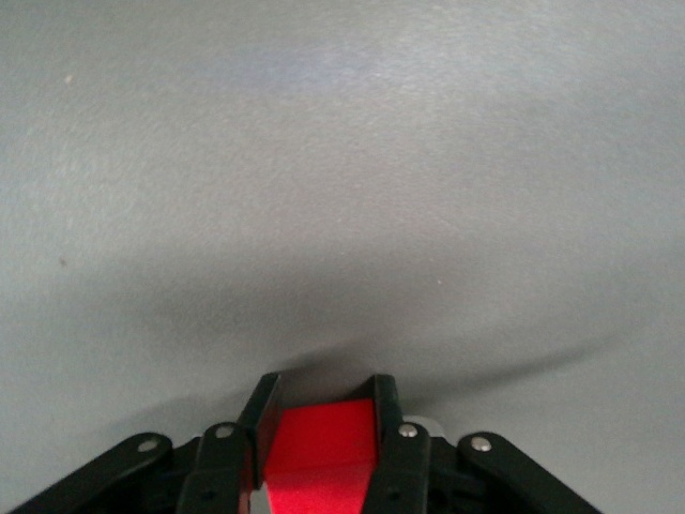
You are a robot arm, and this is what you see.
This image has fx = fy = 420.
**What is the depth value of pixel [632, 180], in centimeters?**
14.2 centimeters.

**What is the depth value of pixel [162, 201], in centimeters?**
14.2 centimeters.

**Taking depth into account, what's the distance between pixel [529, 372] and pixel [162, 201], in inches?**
5.8 inches.

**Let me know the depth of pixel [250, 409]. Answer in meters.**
0.133 meters.

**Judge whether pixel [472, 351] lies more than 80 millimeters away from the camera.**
Yes.

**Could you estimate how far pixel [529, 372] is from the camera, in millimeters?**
155 millimeters.

